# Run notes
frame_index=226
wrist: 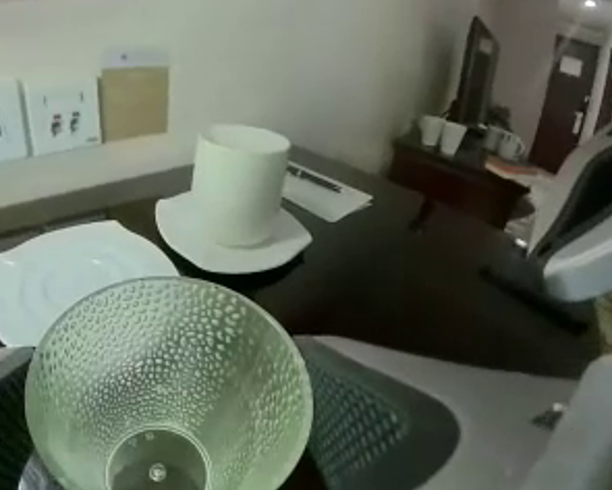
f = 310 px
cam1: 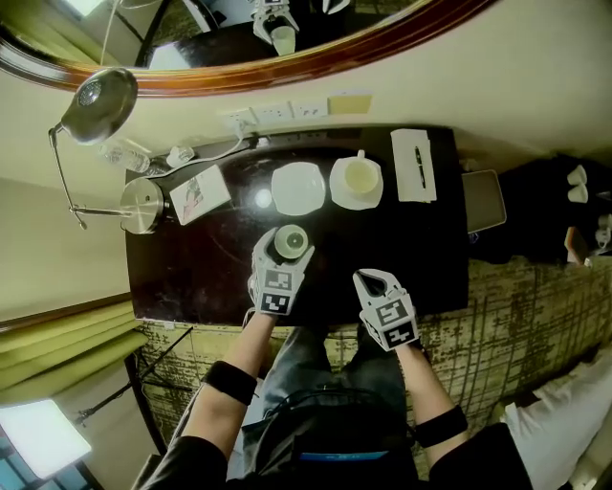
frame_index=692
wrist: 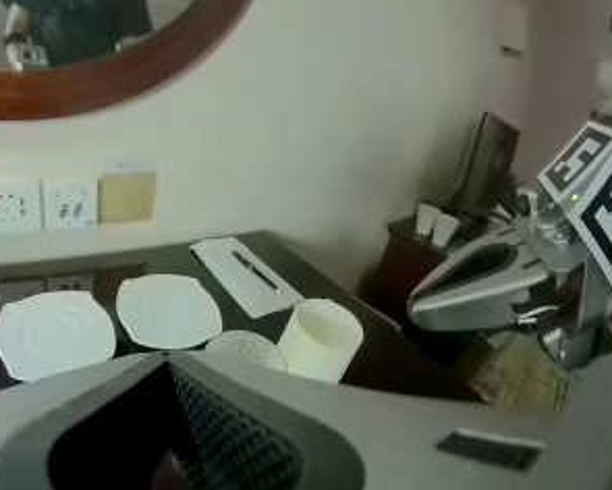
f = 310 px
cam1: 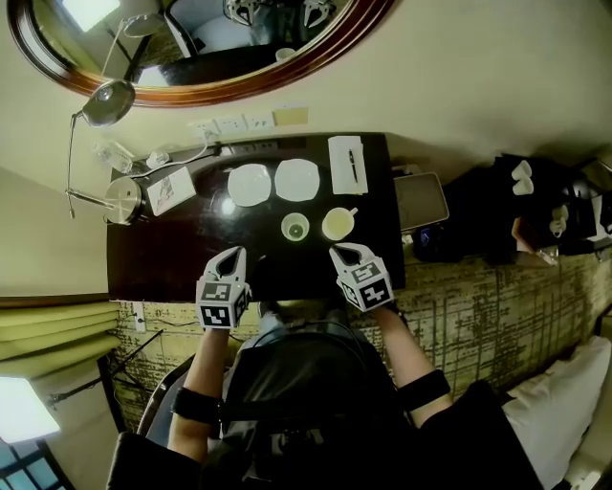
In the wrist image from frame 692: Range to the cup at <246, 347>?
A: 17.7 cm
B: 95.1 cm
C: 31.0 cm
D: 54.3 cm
C
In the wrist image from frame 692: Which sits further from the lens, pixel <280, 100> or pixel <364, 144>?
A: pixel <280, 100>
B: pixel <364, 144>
B
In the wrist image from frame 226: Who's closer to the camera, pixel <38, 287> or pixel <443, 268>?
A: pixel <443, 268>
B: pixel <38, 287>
B
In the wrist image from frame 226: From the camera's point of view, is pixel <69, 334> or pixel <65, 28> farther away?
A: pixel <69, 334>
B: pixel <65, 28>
B
